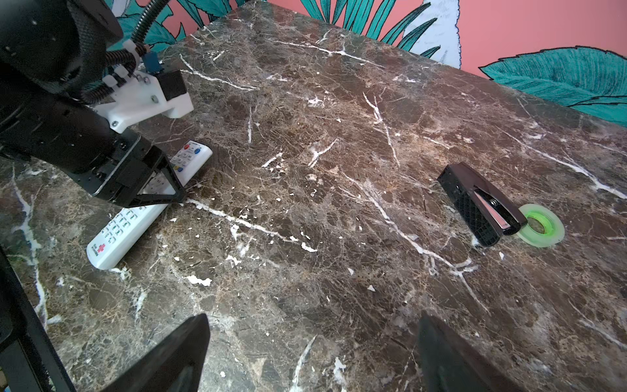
The camera sees the remote control at pixel (118,230) at a depth of 267mm.
The camera sees the green tape roll at pixel (539,227) at a depth of 271mm.
The camera sees the point at (355,261) at a depth of 268mm.
The camera sees the point at (77,271) at a depth of 274mm.
